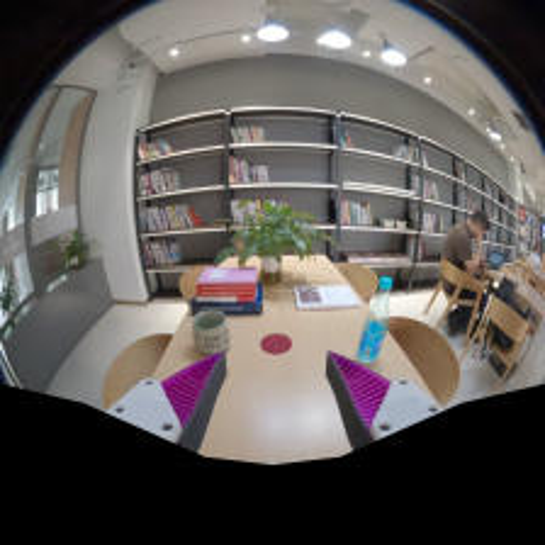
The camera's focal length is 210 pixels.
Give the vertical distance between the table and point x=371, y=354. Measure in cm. 3.3
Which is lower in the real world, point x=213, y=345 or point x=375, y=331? point x=213, y=345
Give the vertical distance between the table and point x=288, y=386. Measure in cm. 0.0
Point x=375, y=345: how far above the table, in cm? 6.0
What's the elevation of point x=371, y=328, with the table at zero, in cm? 10.8
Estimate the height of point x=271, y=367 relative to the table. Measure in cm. 0.0
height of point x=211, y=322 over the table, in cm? 5.7
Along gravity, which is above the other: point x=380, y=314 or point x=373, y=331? point x=380, y=314
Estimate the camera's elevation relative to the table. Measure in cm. 39.8
